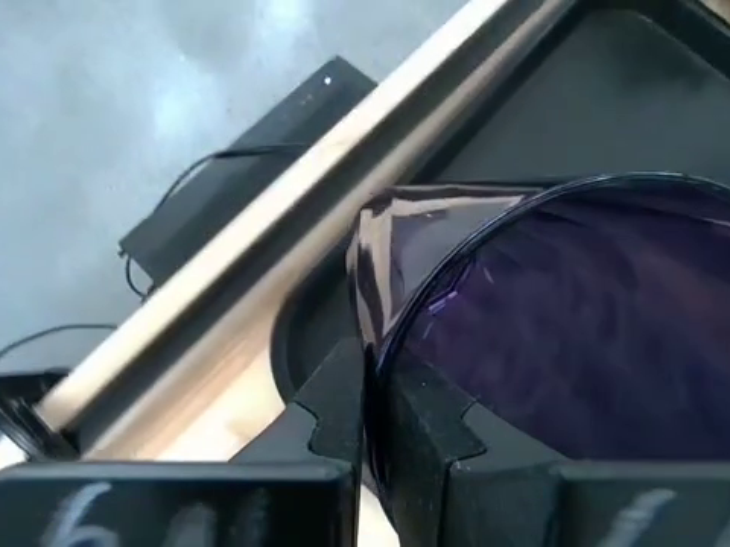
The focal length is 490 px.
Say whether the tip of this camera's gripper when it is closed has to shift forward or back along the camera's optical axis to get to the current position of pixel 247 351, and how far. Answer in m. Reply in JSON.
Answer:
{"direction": "forward", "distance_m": 0.227}

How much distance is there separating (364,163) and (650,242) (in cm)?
25.8

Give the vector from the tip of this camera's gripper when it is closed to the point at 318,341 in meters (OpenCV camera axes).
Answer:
(-0.035, 0.028, 0.239)

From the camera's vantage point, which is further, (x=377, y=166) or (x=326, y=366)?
(x=377, y=166)

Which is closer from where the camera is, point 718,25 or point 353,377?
point 353,377

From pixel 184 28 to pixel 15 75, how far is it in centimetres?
47.8

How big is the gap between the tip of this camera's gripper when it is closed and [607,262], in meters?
0.064

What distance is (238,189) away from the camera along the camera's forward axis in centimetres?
73.6

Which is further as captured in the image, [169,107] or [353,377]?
[169,107]

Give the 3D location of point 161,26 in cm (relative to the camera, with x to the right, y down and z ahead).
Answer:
(-57.7, -70.2, 135.4)

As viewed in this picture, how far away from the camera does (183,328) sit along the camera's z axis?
0.327 meters

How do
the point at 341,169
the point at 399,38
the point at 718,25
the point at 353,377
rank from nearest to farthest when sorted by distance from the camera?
the point at 353,377
the point at 341,169
the point at 718,25
the point at 399,38

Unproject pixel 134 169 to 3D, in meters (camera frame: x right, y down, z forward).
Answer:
(-0.601, -0.272, 1.239)

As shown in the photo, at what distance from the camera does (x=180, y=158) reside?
1260 mm

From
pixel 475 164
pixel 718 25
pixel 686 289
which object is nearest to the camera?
pixel 686 289

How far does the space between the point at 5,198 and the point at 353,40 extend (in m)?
1.024

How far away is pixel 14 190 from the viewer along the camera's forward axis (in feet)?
3.906

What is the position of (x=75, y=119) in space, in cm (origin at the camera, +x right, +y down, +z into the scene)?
(-77.8, -41.5, 126.0)

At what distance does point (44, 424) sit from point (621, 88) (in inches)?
19.48

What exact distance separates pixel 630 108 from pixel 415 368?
0.413 m

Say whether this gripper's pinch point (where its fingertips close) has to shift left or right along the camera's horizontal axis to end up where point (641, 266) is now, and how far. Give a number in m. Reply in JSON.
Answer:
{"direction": "right", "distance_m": 0.066}

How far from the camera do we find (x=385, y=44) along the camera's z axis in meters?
1.400

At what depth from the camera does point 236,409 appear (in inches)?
12.97

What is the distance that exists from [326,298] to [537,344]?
0.234 metres

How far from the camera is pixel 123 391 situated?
0.314 metres

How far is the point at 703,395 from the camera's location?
0.408 feet

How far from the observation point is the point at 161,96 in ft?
4.272
